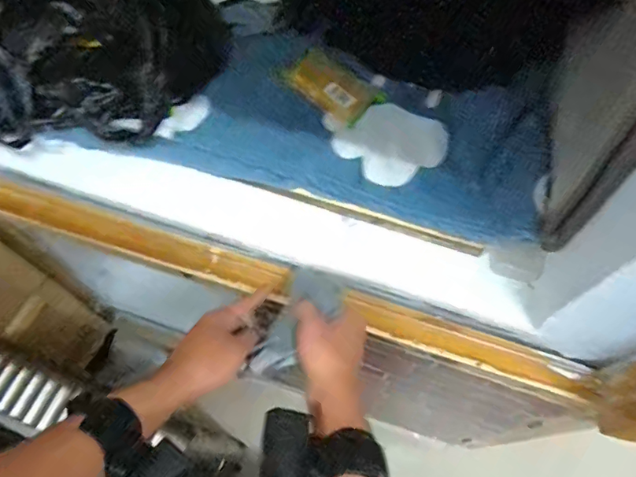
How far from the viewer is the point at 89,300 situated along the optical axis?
42.64 inches

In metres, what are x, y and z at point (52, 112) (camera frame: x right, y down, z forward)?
(-0.292, -0.139, 0.545)

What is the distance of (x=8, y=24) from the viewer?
1.758 feet

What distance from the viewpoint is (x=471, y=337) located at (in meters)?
0.55

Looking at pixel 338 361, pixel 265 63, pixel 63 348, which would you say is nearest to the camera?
pixel 338 361

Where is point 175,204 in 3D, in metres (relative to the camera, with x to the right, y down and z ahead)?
(-0.316, -0.076, 1.095)

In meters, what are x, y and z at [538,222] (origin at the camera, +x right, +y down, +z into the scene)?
(0.224, -0.016, 0.503)

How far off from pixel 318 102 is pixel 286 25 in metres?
0.12

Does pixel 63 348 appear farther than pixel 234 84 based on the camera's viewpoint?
Yes

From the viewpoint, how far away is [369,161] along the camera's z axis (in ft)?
1.80

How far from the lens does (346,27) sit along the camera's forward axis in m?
0.63

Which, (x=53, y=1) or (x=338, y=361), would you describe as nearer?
(x=338, y=361)

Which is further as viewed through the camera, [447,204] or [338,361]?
[447,204]

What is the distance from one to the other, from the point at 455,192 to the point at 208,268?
0.30m

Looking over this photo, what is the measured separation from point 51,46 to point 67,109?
0.214ft

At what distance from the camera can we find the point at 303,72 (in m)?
0.60

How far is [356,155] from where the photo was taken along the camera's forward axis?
0.55m

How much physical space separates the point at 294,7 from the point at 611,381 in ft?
1.86

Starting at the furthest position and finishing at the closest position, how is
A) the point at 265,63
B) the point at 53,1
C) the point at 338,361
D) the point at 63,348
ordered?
the point at 63,348 > the point at 265,63 > the point at 53,1 > the point at 338,361

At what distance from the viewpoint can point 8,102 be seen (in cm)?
54.7

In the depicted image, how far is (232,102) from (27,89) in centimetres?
21.6

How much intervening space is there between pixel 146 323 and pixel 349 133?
847 millimetres

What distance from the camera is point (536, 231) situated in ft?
1.66
